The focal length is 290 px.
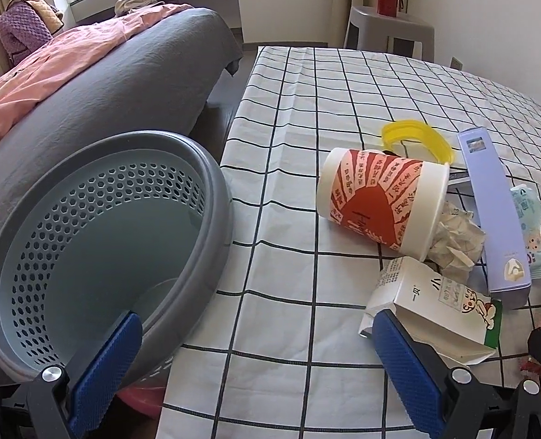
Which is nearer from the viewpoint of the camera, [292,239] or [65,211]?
[292,239]

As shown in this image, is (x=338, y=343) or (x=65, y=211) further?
(x=65, y=211)

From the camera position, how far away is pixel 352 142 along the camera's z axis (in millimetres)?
278

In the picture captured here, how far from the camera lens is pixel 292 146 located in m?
0.273

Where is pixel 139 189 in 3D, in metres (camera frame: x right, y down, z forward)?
(-0.160, -0.039, 0.326)

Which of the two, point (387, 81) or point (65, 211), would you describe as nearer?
point (65, 211)

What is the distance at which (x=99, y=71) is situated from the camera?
0.443 m

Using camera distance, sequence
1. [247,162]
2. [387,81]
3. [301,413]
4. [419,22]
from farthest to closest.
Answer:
[419,22], [387,81], [247,162], [301,413]

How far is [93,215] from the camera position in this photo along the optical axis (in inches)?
12.58

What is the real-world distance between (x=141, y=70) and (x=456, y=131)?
57.7cm

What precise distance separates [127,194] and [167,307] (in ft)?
0.756

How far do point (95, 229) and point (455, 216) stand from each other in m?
0.386

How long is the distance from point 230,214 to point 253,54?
1866mm

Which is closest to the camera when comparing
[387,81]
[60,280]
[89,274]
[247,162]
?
[247,162]

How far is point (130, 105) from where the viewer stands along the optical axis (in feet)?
1.508

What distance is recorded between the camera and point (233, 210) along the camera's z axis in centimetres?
21.7

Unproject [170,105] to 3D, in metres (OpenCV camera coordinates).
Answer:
(-0.234, -0.275, 0.615)

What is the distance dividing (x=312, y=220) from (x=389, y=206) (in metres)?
0.071

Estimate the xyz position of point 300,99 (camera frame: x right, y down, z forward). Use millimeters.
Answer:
(39, -151, 339)

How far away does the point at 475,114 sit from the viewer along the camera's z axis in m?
0.340

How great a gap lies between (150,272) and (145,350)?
298 mm

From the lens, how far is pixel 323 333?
16.0cm

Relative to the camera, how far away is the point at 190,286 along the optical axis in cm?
15.7
